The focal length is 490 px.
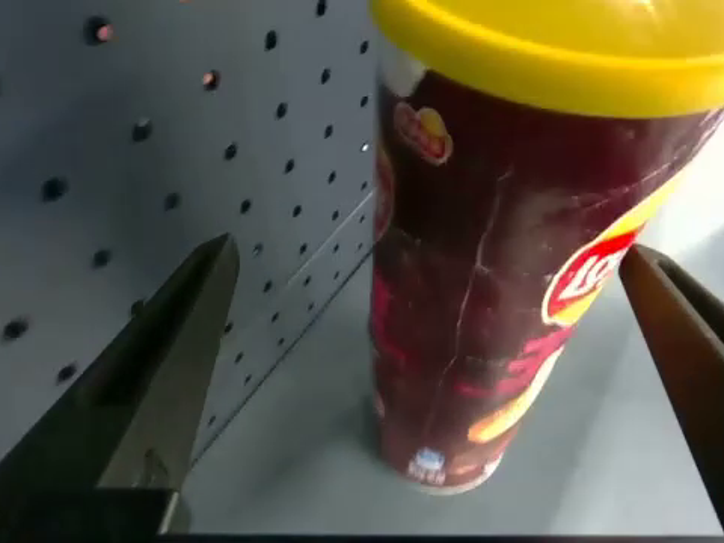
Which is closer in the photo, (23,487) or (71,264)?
(23,487)

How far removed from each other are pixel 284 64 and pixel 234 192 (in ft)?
0.159

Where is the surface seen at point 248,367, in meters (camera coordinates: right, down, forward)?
(-0.056, 0.047, 0.246)

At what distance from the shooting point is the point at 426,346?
127 mm

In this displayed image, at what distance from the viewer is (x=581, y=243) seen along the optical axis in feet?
0.287

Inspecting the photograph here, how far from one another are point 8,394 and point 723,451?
0.558 feet

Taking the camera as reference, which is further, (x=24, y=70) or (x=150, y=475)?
(x=24, y=70)

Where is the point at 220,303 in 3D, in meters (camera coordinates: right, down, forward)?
(-0.032, 0.008, 0.116)

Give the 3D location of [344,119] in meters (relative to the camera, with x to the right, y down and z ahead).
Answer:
(-0.008, -0.068, 0.227)

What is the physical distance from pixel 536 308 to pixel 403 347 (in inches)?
1.67

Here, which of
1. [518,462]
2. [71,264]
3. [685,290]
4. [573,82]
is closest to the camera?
[573,82]

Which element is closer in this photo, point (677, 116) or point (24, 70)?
point (677, 116)

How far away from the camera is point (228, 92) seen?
0.161 meters

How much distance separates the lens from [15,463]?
0.233 ft

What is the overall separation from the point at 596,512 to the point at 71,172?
24.1 centimetres

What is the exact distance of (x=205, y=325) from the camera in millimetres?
108

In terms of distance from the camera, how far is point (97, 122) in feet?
0.422

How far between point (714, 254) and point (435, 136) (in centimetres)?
31.4

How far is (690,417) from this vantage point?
3.70 inches

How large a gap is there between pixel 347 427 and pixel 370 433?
12 mm

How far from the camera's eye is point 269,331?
249 millimetres

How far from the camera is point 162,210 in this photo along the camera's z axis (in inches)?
6.27

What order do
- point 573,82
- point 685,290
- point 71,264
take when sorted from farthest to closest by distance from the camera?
1. point 71,264
2. point 685,290
3. point 573,82
